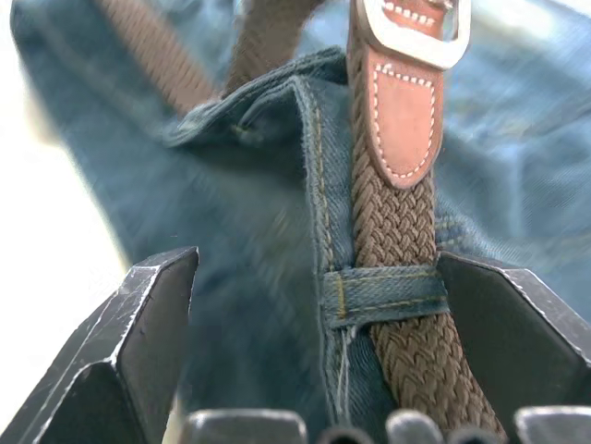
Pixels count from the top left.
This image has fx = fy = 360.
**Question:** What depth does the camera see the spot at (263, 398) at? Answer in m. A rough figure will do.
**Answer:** It's about 0.10 meters away.

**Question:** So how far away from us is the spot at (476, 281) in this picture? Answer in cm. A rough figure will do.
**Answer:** Close to 8 centimeters.

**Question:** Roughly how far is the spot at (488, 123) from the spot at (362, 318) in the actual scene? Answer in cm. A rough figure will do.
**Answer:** They're about 17 centimeters apart.

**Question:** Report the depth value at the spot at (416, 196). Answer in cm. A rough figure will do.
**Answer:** Looks like 10 centimeters.

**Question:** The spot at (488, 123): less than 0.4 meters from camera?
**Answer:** Yes

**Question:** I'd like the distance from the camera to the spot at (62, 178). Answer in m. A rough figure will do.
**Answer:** The camera is 0.14 meters from the spot at (62, 178).

